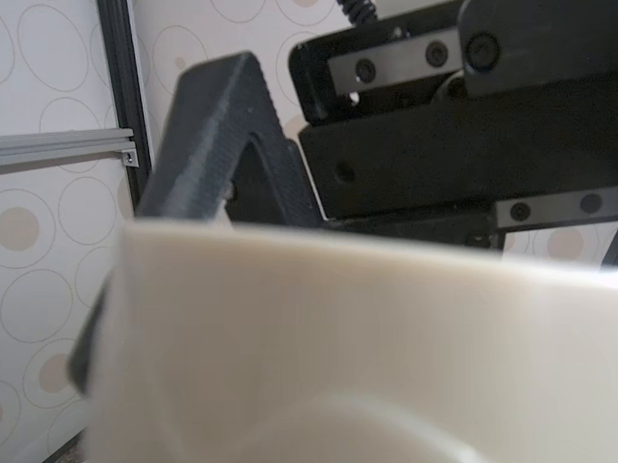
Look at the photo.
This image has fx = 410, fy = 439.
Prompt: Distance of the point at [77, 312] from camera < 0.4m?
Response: No.

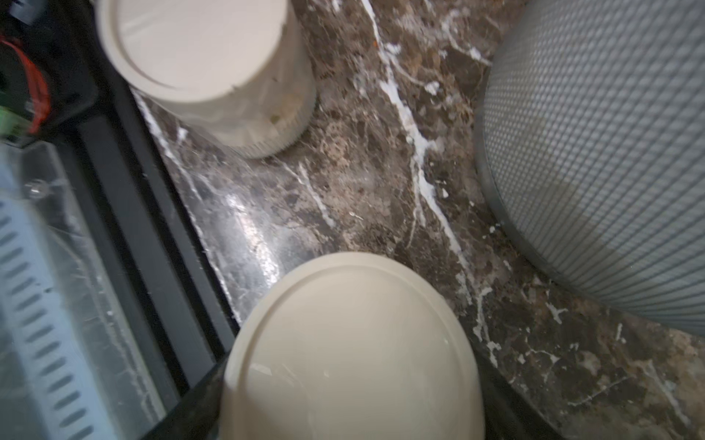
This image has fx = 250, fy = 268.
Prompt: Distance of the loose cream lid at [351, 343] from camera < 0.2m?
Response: Yes.

